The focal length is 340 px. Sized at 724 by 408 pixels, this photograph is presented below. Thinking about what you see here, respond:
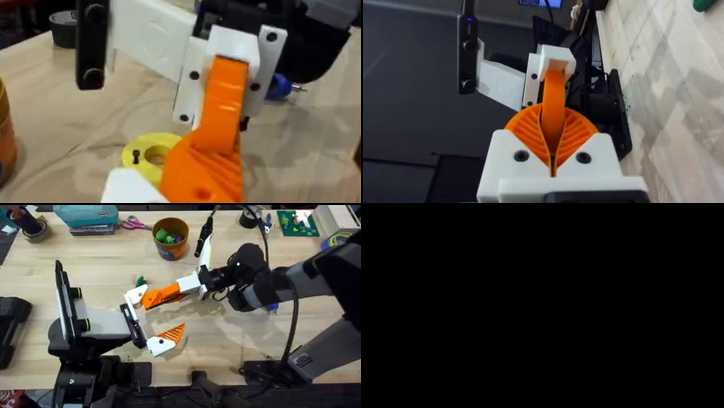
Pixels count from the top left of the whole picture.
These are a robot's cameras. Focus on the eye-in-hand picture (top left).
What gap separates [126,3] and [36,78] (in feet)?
1.172

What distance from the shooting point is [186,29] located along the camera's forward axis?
27.0cm

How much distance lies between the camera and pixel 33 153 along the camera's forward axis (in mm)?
427

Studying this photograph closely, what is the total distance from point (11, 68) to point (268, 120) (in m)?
0.450

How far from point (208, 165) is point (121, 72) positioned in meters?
0.475

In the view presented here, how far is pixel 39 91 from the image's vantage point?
1.821ft

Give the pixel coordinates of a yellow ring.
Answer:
[149,154]

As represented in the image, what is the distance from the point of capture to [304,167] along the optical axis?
417mm

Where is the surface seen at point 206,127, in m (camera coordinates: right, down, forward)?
(0.013, 0.013, 0.174)

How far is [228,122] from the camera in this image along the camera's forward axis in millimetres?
173

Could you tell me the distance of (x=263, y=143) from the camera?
45.5cm

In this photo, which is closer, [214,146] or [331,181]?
[214,146]

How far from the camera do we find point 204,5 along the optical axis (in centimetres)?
25.2

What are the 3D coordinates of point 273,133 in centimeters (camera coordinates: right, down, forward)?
(13.3, 4.6, 47.7)

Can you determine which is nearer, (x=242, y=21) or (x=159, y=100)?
(x=242, y=21)

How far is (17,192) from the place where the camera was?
0.372m

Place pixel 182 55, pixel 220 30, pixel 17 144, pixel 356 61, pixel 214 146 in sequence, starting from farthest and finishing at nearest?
pixel 356 61 > pixel 17 144 > pixel 182 55 > pixel 220 30 > pixel 214 146

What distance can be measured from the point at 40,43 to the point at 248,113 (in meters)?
0.574
